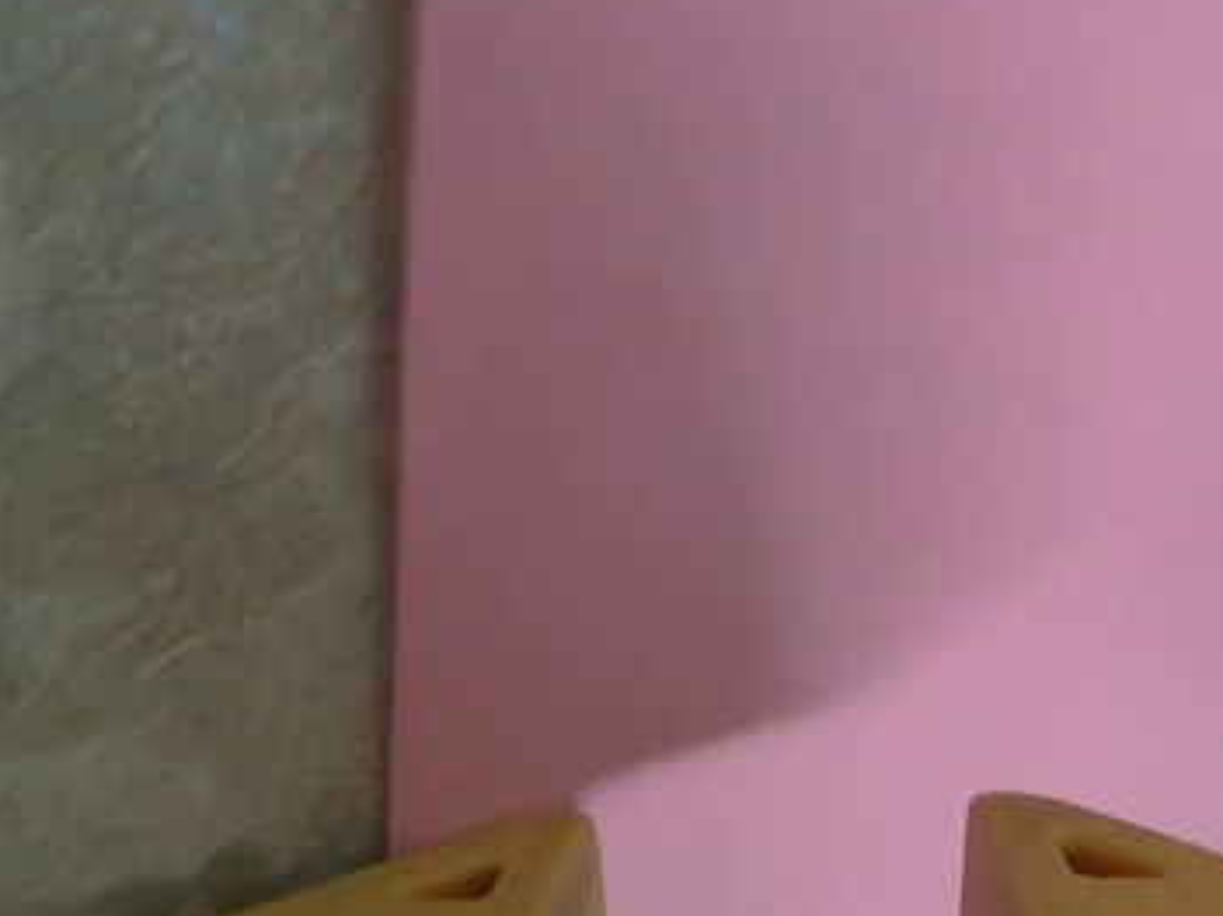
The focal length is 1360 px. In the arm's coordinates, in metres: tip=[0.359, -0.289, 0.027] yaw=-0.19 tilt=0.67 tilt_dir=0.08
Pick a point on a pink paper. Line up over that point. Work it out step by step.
Pink paper: pixel (900, 148)
Where the gripper would land: (704, 804)
Gap right in the image ≈ 0.015 m
Gap up in the image ≈ 0.047 m
Image right, in the arm's axes = (cos(yaw), sin(yaw)) = (cos(-0.19), sin(-0.19)) = (0.982, -0.189)
Image up, in the arm's axes = (-sin(yaw), cos(yaw)) = (0.189, 0.982)
Move = gap right × image right + gap up × image up = 0.015 × (0.982, -0.189) + 0.047 × (0.189, 0.982) = (0.024, 0.043) m
New position = tip + move = (0.359, -0.289) + (0.024, 0.043) = (0.383, -0.246) m
Distance to move = √(0.024² + 0.043²) = 0.049 m
Lined up already (within 0.02 m)? 0.049 ≥ 0.02, so no
